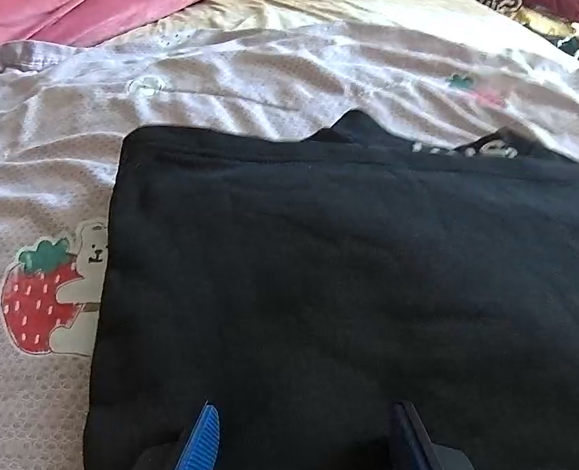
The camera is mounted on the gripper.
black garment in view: yes
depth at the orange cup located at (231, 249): orange cup not visible
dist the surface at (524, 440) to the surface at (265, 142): 188 mm
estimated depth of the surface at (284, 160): 222 mm
